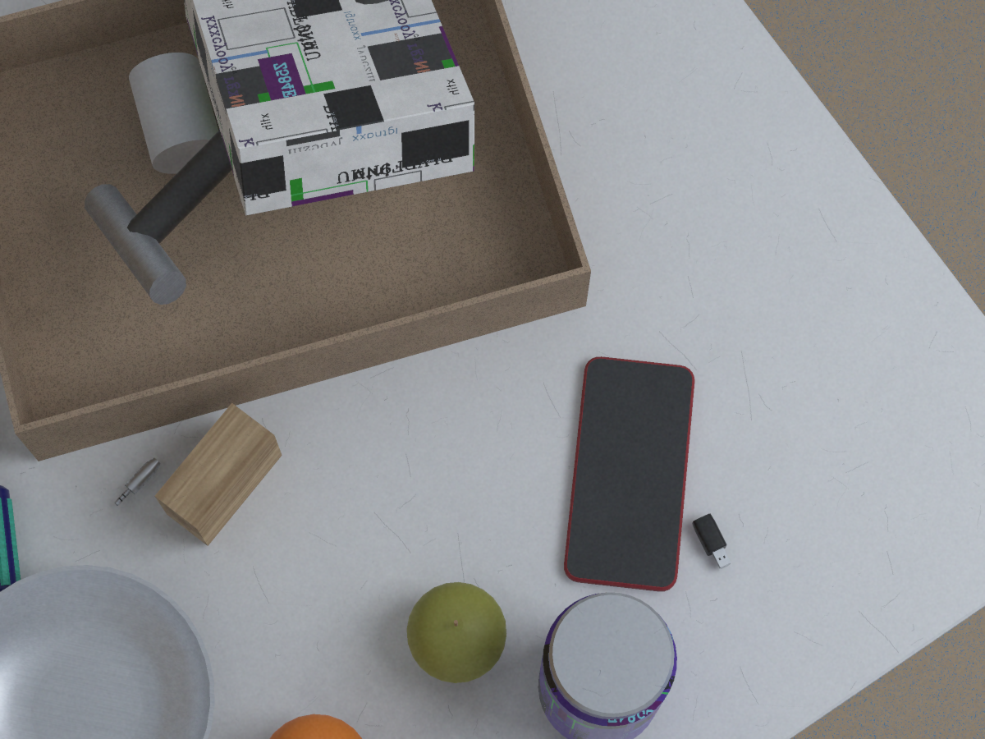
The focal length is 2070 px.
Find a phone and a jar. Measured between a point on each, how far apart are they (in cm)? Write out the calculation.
Phone: at (629, 474), depth ≈ 143.1 cm
Jar: at (606, 667), depth ≈ 125.4 cm
Difference in the image plane ≈ 11.2 cm
Depth difference = 143.1 - 125.4 = 17.7 cm
Total distance = √(difference in the image plane² + depth difference²) = √(11.2² + 17.7²) = 20.9 cm
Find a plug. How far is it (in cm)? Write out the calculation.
Position in the image: (139, 479)
Edge pixels: (115, 504), (157, 460)
Span in the image = √((157 - 115)² + (504 - 460)²) = 61 px
True span ≈ 4.1 cm
Distance = focal length × true span / span in the image = 2070 × 4.1 / 61 = 139.1 cm
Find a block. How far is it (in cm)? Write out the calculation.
Position in the image: (219, 474)
Edge pixels: (179, 523), (259, 424)
Span in the image = √((259 - 179)² + (523 - 424)²) = 127 px
True span ≈ 8.5 cm
Distance = focal length × true span / span in the image = 2070 × 8.5 / 127 = 138.5 cm
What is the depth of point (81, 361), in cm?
145.9
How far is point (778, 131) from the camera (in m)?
1.514
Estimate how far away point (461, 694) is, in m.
1.395
